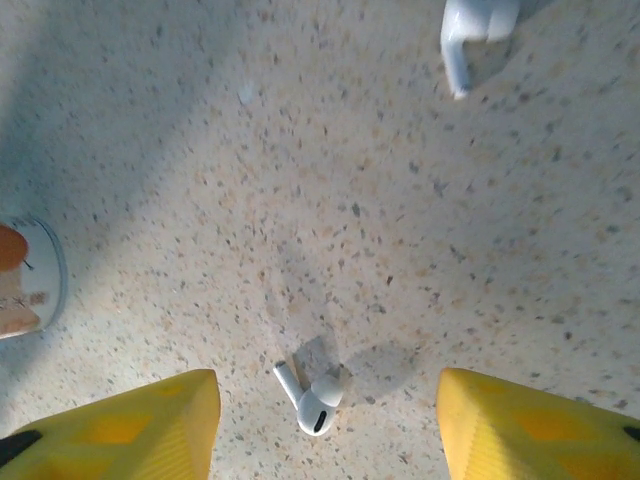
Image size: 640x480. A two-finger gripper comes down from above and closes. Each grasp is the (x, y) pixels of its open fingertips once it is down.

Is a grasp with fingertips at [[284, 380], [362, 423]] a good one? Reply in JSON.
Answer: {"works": true}

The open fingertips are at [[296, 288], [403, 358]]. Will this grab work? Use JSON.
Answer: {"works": false, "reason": "misses"}

